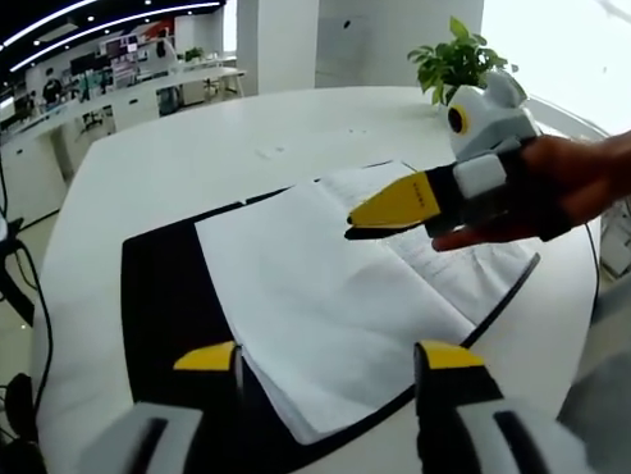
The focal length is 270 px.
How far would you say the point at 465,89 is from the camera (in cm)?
17.4

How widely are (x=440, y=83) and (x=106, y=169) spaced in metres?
0.995

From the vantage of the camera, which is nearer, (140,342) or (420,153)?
(140,342)

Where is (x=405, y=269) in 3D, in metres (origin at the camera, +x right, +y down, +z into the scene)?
(0.093, 0.035, 0.270)

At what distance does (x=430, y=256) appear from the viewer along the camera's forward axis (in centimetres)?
28.2

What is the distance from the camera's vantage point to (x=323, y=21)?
109.05 inches

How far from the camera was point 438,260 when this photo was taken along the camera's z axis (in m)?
0.277

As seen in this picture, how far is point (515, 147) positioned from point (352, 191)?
0.251 m

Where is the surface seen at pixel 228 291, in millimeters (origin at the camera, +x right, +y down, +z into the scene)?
(-86, 54, 253)

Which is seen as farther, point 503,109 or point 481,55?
point 481,55

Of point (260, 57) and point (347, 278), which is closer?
point (347, 278)

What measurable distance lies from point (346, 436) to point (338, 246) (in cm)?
19.7

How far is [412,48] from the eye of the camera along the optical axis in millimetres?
2134

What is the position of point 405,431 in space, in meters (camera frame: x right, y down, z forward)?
(0.064, 0.145, 0.154)

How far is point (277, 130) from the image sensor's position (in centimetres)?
61.8

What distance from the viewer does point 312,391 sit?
0.181 metres

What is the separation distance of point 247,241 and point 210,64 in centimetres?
517.3

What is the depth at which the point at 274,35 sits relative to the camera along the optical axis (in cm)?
215.0

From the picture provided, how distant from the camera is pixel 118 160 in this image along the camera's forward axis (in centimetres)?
51.8

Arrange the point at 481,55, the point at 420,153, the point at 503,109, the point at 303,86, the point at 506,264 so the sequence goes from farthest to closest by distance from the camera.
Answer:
the point at 303,86
the point at 481,55
the point at 420,153
the point at 506,264
the point at 503,109

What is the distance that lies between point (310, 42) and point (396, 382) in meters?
3.156

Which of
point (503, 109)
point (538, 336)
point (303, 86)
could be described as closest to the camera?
point (503, 109)

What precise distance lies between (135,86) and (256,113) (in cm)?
244.0
